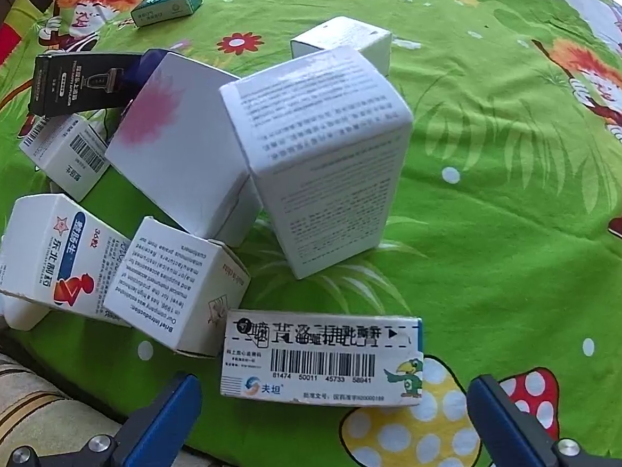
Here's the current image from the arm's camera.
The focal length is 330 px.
Query: in the frame, does the white barcode carton at (278, 355) sit left or right of the white printed carton at (59, 257)?
Result: right
Query: Is the 2 cm opening of the gripper wide enough for the white barcode carton at (278, 355)? Return a boolean.
Result: false
Query: In the image, should the white barcode carton at (278, 355) move up or down to reach the white printed carton at (59, 257)?
Result: up
